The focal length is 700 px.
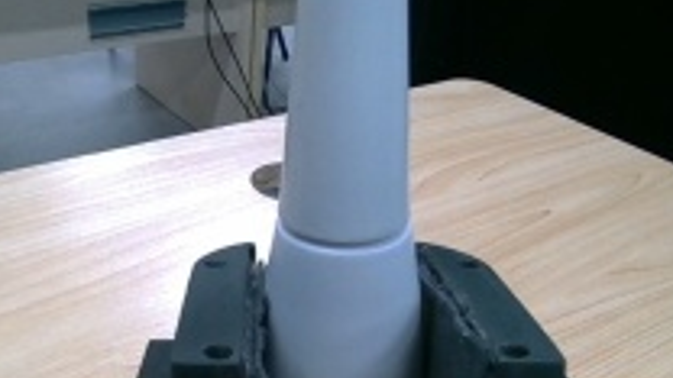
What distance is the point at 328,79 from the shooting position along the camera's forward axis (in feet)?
0.288

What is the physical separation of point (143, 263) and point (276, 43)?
1471 mm

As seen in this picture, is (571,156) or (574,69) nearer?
(571,156)

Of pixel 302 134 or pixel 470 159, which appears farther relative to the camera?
pixel 470 159

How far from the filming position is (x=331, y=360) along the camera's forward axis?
0.290 feet

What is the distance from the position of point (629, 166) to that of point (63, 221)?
14.27 inches

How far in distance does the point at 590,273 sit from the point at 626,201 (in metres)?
0.097

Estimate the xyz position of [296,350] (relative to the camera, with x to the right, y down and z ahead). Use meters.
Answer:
(-0.005, 0.021, 0.089)

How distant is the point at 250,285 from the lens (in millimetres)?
94

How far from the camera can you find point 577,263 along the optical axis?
0.374 meters

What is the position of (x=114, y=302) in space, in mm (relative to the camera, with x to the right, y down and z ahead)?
(-98, 50, 299)

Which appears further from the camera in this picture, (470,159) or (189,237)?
(470,159)

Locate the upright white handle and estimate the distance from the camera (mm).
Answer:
(338, 363), 88 mm

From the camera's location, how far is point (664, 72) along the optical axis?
1.118 m

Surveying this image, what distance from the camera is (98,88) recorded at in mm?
1931

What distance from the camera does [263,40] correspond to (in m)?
1.597

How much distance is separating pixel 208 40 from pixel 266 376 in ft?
5.095

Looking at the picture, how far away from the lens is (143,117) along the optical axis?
1.812 m
